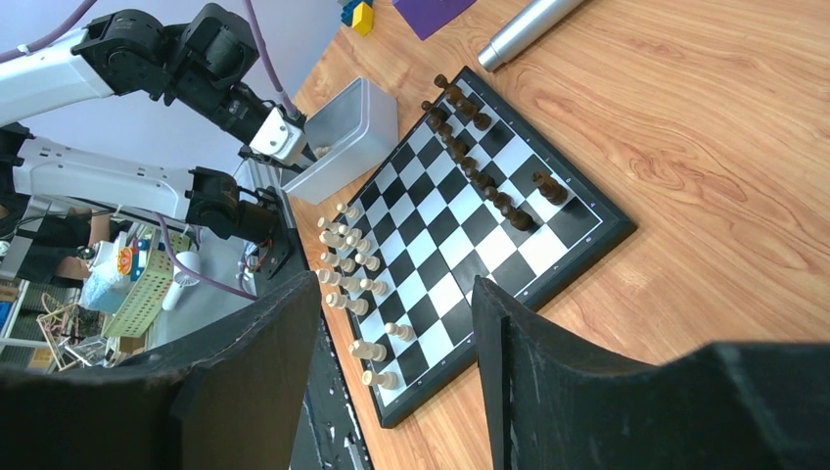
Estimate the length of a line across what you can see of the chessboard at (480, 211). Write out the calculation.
Real size ≈ 28.0 cm
Edge pixels: (352, 329), (552, 146)
Size in the image = √((552 - 352)² + (329 - 146)²) = 271 px
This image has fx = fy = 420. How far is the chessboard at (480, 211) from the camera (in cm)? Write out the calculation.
Depth = focal length × real size / size in the image = 420 × 28.0 / 271 = 43.4 cm
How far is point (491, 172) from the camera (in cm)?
40.0
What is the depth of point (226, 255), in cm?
84.3
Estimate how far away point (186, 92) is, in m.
0.48
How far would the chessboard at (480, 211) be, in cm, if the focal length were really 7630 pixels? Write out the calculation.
Depth = focal length × real size / size in the image = 7630 × 28.0 / 271 = 788.3 cm
